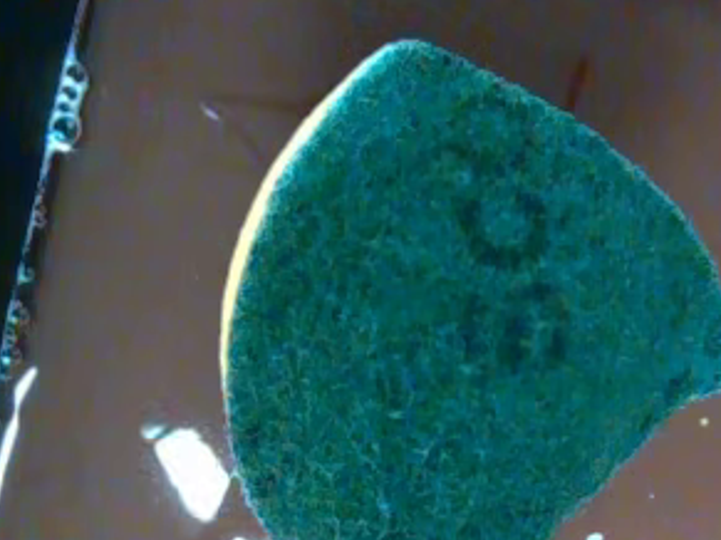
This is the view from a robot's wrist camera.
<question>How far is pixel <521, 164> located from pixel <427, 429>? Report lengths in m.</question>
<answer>Around 0.026 m.</answer>
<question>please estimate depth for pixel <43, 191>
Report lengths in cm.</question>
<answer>It's roughly 14.4 cm from the lens.</answer>
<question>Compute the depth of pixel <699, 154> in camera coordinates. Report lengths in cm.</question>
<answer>I'd estimate 14.0 cm.</answer>
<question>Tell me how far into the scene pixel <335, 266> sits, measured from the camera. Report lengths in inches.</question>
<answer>About 3.0 in from the camera.</answer>
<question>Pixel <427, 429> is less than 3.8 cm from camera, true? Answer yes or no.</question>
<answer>no</answer>
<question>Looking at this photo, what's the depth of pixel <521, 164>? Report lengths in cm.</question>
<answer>7.6 cm, roughly.</answer>
